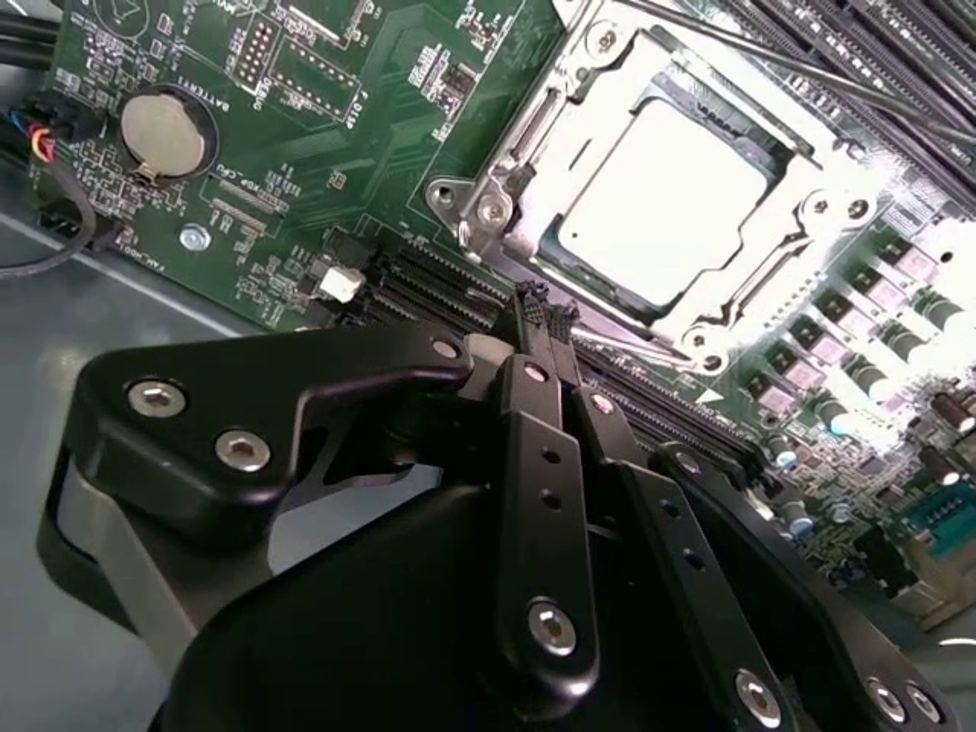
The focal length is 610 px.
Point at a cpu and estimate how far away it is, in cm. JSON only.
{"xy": [656, 197], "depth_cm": 15.0}
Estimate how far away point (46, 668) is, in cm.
25.5
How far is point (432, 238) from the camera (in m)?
0.165
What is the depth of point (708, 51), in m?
0.139
